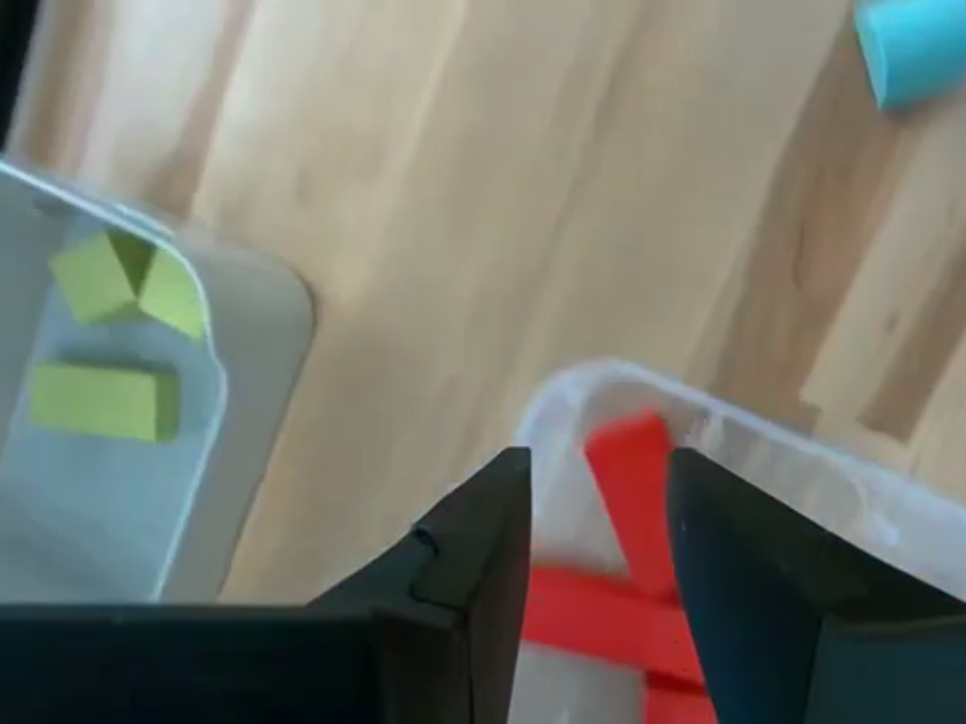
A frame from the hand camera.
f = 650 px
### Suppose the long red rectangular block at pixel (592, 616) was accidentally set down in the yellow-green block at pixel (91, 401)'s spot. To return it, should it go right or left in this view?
right

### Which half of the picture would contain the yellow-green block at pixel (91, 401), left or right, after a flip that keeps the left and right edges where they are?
left

